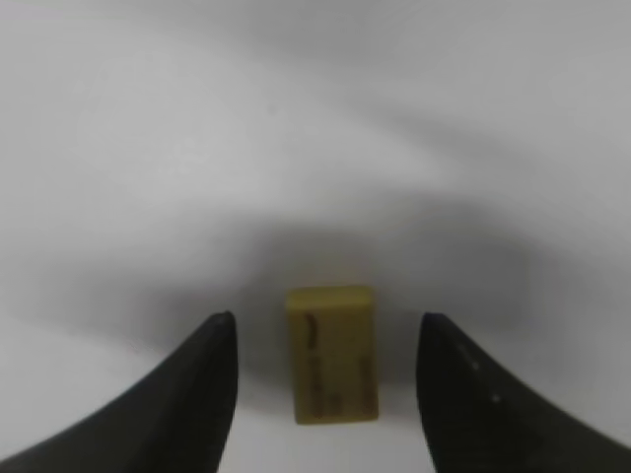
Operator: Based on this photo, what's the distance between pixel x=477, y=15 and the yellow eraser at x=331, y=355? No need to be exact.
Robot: I get 85 millimetres.
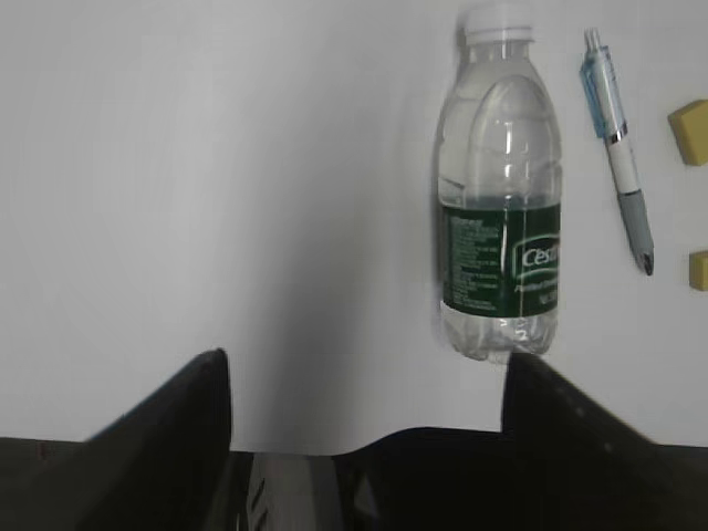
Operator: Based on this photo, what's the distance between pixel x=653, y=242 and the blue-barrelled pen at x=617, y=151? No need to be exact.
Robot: I get 64 millimetres.
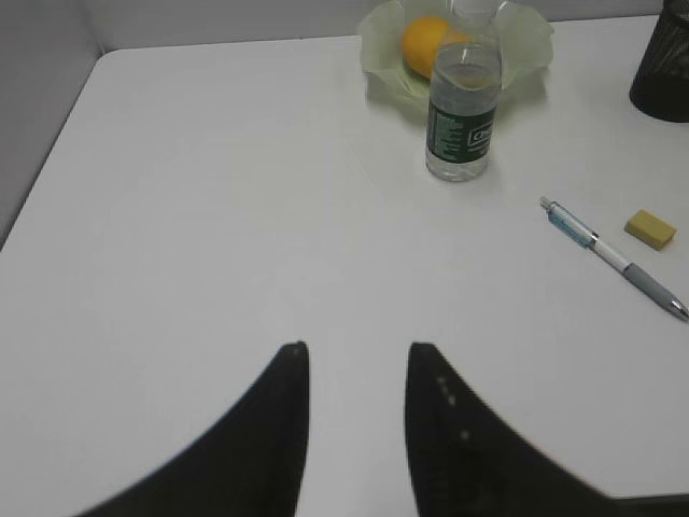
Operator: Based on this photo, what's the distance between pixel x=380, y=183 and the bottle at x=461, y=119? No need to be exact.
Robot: I get 100 millimetres.
